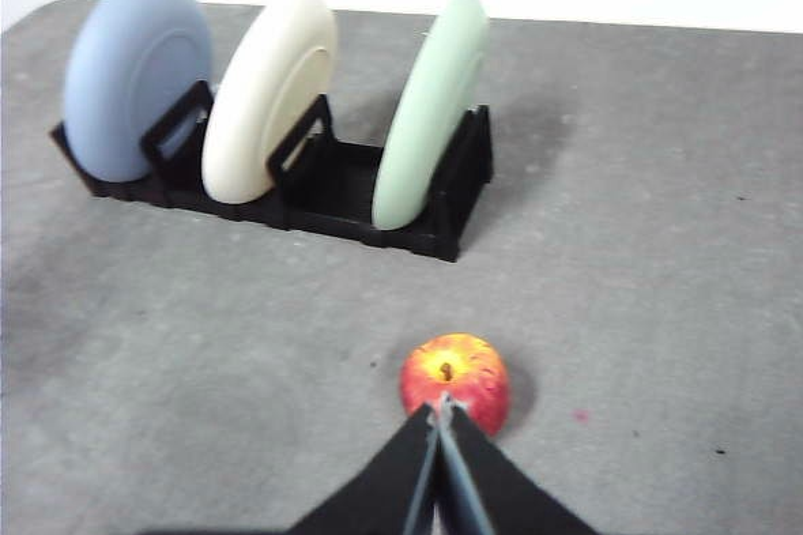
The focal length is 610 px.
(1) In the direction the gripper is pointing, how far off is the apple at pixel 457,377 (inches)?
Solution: 8.8in
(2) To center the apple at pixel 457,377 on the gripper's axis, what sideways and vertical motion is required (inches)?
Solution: right 0.3in and down 4.4in
